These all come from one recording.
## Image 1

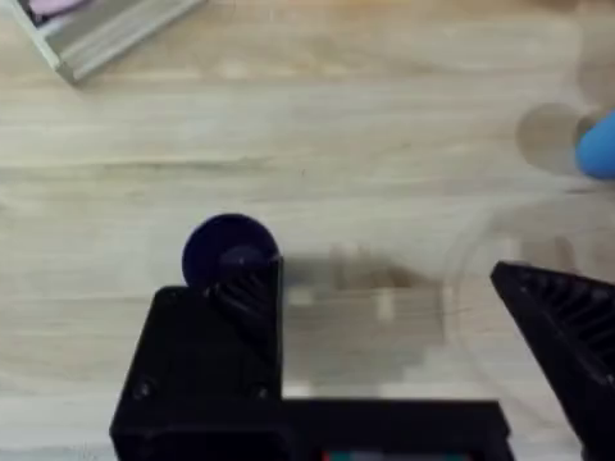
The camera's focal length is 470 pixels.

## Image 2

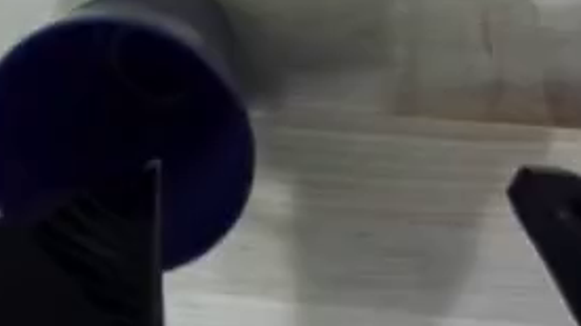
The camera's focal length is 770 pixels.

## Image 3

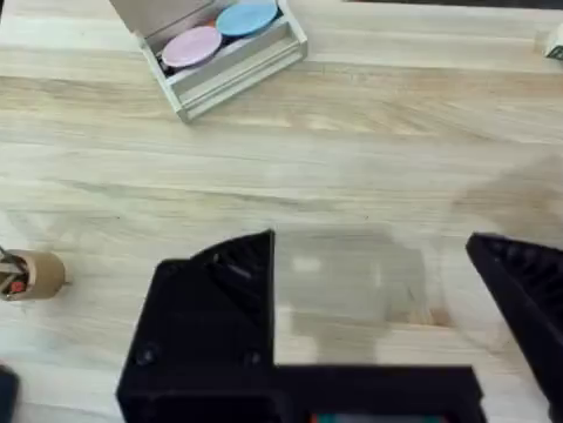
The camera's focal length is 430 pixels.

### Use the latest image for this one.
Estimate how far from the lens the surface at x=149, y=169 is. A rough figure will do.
The camera sees the surface at x=149, y=169 at a depth of 55 cm.

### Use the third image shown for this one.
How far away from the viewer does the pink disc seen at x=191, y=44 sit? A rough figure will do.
As far as I can tell, the pink disc seen at x=191, y=44 is 54 cm from the camera.

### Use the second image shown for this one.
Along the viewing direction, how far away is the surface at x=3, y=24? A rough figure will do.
The photo places the surface at x=3, y=24 at a depth of 29 cm.

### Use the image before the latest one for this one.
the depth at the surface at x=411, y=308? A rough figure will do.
In camera coordinates, the surface at x=411, y=308 has a depth of 35 cm.

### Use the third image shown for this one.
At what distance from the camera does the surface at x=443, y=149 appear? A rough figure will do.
The surface at x=443, y=149 is at a depth of 53 cm.

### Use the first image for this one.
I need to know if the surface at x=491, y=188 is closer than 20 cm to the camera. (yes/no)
no

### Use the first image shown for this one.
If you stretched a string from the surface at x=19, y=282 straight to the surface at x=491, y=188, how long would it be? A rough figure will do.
From the surface at x=19, y=282 to the surface at x=491, y=188 it is 48 cm.

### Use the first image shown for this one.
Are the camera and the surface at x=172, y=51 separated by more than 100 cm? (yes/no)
no

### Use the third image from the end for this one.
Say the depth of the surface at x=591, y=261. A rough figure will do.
The surface at x=591, y=261 is at a depth of 47 cm.

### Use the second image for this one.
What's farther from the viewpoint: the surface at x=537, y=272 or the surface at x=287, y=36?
Of the pair the surface at x=537, y=272 and the surface at x=287, y=36, the one farther out is the surface at x=537, y=272.

